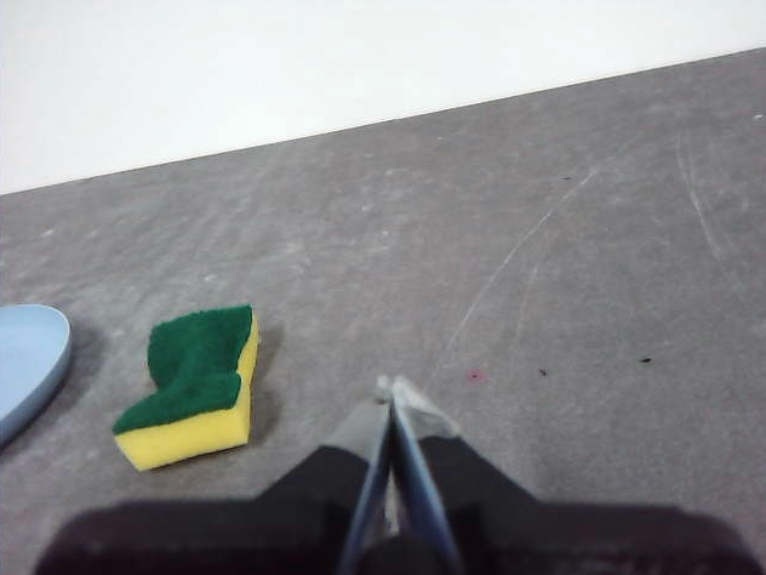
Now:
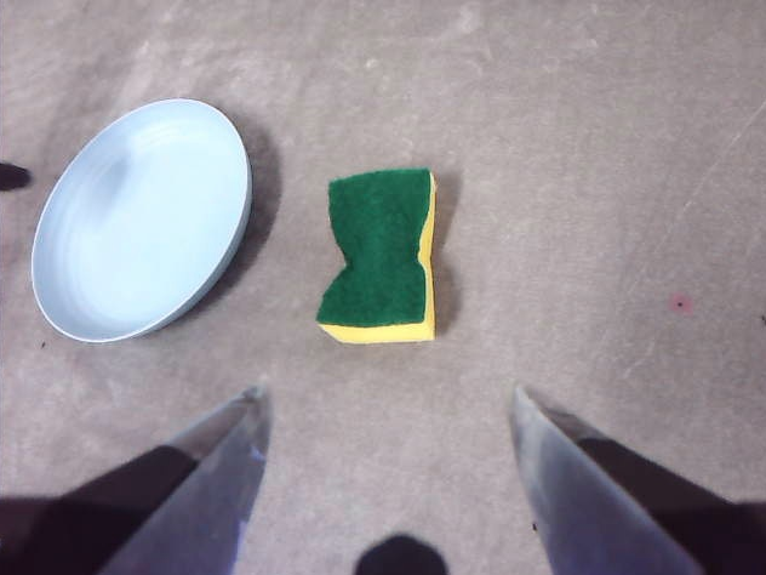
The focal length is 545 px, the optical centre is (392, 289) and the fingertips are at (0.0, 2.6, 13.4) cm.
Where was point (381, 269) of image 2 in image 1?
[195, 373]
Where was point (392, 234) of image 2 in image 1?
[210, 350]
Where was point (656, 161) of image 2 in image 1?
[439, 297]
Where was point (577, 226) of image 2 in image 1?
[384, 343]
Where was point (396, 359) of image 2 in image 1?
[204, 479]
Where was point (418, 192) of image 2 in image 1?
[240, 322]
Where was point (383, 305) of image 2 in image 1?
[192, 396]
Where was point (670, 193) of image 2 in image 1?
[453, 312]
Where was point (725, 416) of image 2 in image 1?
[531, 446]
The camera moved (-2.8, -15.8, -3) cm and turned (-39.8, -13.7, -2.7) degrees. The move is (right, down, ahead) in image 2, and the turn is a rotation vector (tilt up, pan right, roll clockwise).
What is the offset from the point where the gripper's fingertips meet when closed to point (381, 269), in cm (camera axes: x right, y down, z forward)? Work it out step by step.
Match in image 1: (195, 373)
Lens distortion: small
With the camera's turn undone = (195, 373) rotated by (39.8, 13.7, 2.7) degrees = (325, -41)
Disparity in y = -41 - 269 = -310 px
Pixels from centre = -41 - 289 = -330 px
Depth = (focal length * move down - pixels from centre * move ahead) / disparity = (545 * (-15.8) - (-330) * (-3)) / (-310) = (-8611 - 990) / (-310) = -9601 / (-310) = 31.0 cm
Right of the camera = (x - centre x) * depth / focal length = (381 - 392) * 31.0 / 545 = -0.6 cm
Down from the camera = (y - centre y) * depth / focal length = (269 - 289) * 31.0 / 545 = -1.1 cm
Offset = (right, down, depth) - fingertips = (-0.6, -1.1, 31.0) - (0.0, 2.6, 13.4) = (-0.6, -3.7, 17.6) cm
Between the fingers? no
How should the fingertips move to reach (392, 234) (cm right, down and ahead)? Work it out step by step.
Match in image 1: (210, 350)
Lens distortion: small
With the camera's turn undone = (210, 350) rotated by (39.8, 13.7, 2.7) degrees = (338, -72)
Disparity in y = -72 - 234 = -306 px
Pixels from centre = -72 - 289 = -361 px
Depth = (focal length * move down - pixels from centre * move ahead) / disparity = (545 * (-15.8) - (-361) * (-3)) / (-306) = (-8611 - 1083) / (-306) = -9694 / (-306) = 31.7 cm
Right of the camera = (x - centre x) * depth / focal length = (392 - 392) * 31.7 / 545 = 0.0 cm
Down from the camera = (y - centre y) * depth / focal length = (234 - 289) * 31.7 / 545 = -3.2 cm
Offset = (right, down, depth) - fingertips = (0.0, -3.2, 31.7) - (0.0, 2.6, 13.4) = (0.0, -5.8, 18.3) cm
Between the fingers? no
